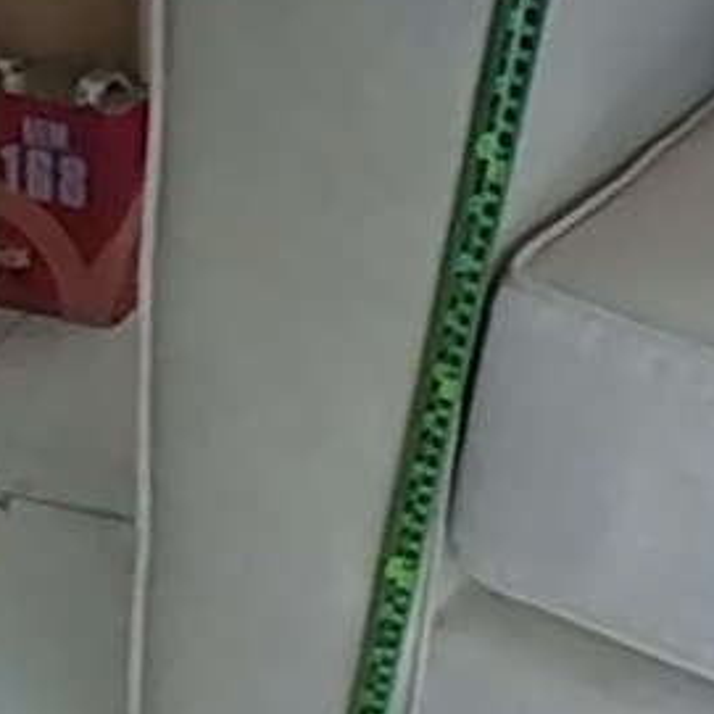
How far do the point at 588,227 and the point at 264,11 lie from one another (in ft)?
0.546

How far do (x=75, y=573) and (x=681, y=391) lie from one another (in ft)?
2.744

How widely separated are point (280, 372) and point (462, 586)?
0.417ft

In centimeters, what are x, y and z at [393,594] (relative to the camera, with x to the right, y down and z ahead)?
(1.7, 10.6, 76.4)

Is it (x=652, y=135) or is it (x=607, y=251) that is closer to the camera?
(x=607, y=251)

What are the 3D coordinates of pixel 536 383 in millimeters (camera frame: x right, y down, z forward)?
(72, 11, 689)

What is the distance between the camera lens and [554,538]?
70.7 centimetres

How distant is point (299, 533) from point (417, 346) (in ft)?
0.395

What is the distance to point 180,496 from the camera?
2.600 feet

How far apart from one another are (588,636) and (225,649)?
188mm

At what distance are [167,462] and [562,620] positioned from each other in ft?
0.636

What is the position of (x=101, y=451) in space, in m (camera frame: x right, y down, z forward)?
(-0.226, 0.085, 1.543)

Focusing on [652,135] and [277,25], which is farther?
[652,135]

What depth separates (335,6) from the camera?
0.671m

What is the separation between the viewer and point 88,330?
175.4 centimetres

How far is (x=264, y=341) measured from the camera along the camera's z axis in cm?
72.5

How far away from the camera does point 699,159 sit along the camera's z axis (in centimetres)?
82.5

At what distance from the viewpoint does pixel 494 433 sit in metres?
0.707

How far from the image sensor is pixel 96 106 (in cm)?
168.7

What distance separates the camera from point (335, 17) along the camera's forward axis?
0.672 metres
